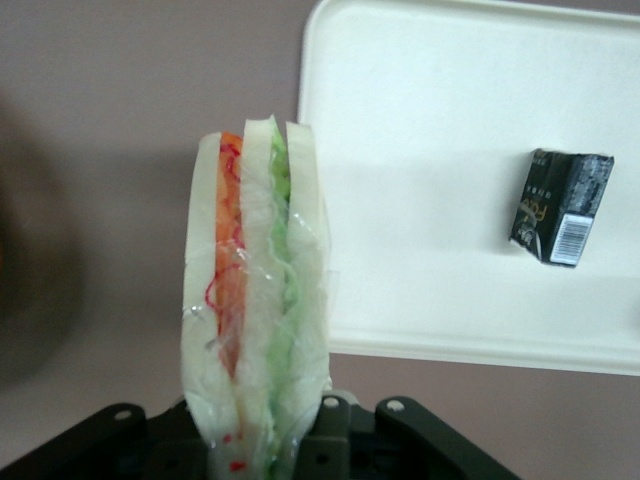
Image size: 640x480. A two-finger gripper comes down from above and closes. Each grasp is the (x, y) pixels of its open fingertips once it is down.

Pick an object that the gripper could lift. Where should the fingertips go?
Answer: [[525, 261], [583, 143]]

